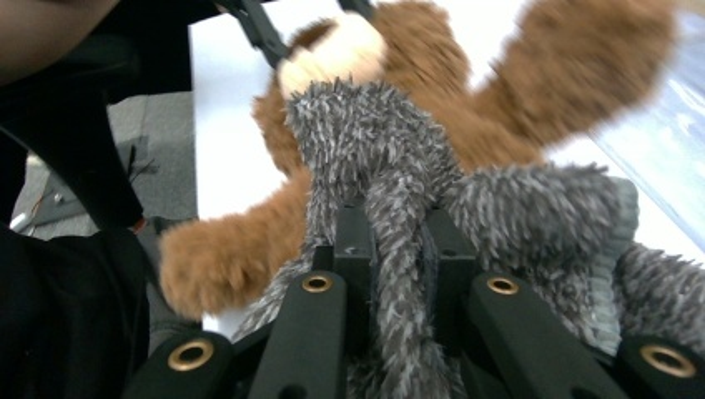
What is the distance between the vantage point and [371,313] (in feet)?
0.244

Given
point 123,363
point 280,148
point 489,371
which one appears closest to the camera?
point 489,371

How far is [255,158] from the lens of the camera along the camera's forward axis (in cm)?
29.8

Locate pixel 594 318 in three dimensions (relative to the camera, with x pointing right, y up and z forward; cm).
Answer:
(5.7, -2.8, 8.4)

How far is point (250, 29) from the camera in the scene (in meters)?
0.197

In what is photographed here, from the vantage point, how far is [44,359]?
0.237m

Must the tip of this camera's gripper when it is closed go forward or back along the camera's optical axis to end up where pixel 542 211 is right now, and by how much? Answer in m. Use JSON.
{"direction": "back", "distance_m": 0.025}

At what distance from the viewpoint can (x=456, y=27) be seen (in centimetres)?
39.4

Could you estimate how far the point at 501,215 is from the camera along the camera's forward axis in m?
0.091

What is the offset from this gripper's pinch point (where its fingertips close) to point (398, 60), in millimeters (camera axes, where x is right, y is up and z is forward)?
(17, 83, 87)

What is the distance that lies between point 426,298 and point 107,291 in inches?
12.67

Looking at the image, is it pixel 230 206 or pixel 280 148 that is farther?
pixel 230 206

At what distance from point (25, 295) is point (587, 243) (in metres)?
0.327

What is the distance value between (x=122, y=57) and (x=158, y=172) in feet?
3.345

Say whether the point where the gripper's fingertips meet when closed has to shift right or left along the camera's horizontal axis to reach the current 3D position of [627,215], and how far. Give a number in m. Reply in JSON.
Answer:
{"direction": "right", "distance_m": 0.057}

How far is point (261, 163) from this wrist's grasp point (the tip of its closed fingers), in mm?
202

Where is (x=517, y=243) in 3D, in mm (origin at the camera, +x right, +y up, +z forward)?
(41, -11, 89)

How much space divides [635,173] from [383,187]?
0.243m

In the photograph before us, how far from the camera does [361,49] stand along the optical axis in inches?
7.29

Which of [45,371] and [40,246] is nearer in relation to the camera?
[45,371]

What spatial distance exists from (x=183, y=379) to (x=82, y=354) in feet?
0.910

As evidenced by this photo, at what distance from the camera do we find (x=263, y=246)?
0.180 meters

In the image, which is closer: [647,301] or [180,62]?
[647,301]

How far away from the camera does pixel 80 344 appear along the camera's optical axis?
10.13 inches

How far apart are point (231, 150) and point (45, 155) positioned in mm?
271

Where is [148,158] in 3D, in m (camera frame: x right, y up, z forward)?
(-0.758, 0.151, 1.341)

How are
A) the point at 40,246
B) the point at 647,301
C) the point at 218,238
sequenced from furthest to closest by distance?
the point at 40,246
the point at 218,238
the point at 647,301
